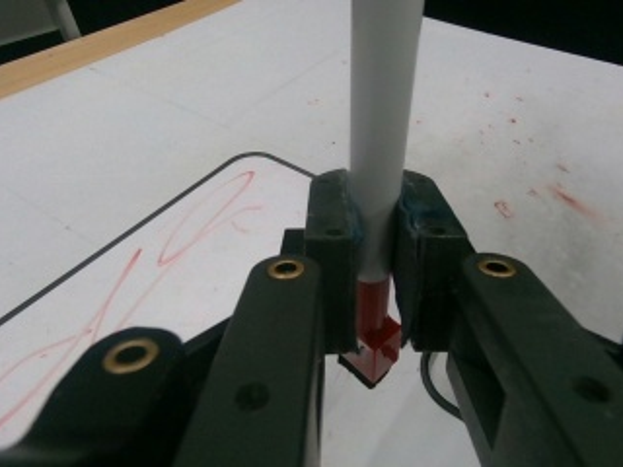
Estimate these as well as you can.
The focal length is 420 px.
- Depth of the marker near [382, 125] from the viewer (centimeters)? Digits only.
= 8.4
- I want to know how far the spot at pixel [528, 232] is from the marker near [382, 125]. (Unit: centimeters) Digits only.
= 18.3
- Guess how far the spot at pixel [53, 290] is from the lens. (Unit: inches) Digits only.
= 8.0
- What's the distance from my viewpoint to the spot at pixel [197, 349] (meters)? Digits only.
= 0.072
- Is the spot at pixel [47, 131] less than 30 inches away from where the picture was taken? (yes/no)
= Yes
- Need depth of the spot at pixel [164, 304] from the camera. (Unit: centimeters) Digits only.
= 19.7
